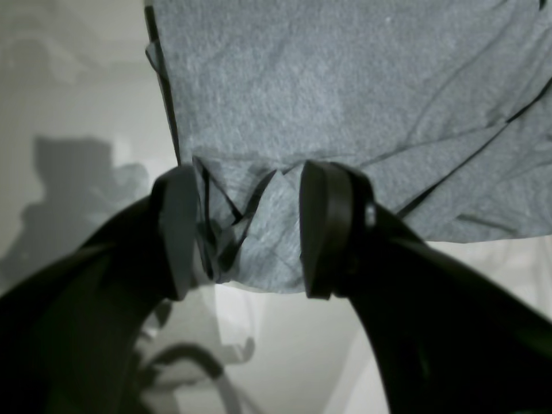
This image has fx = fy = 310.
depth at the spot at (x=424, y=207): 297 mm
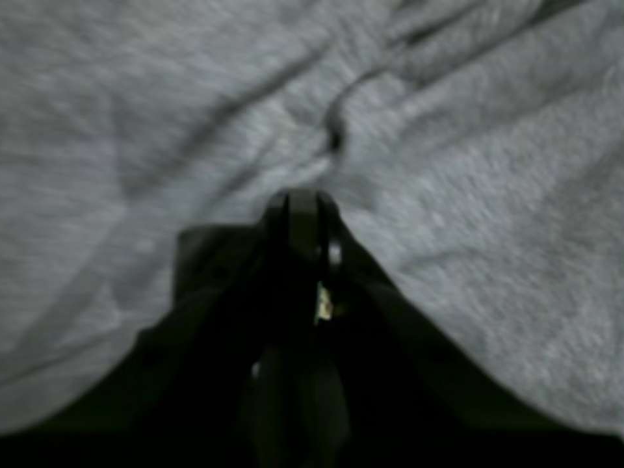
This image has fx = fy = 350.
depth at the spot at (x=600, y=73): 150 mm
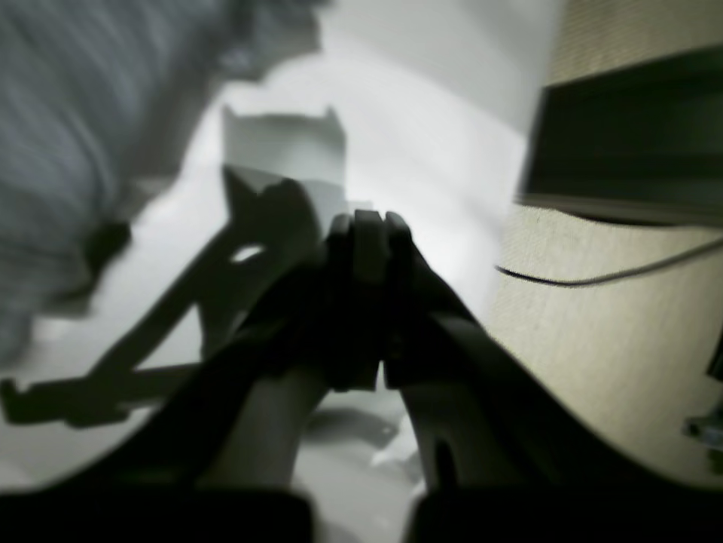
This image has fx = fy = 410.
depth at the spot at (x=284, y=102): 131 mm
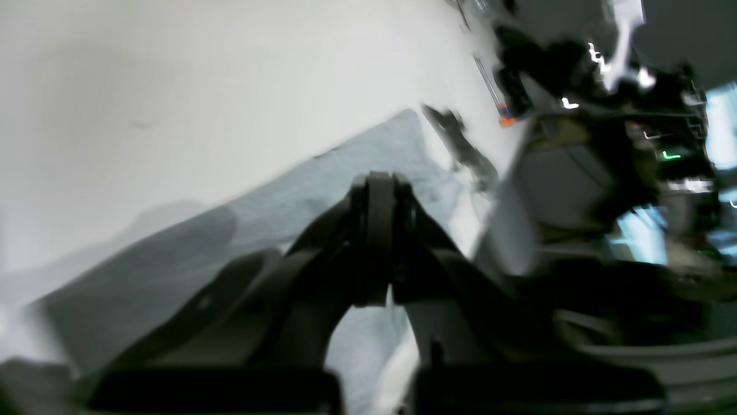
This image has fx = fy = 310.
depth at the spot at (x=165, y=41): 217 mm
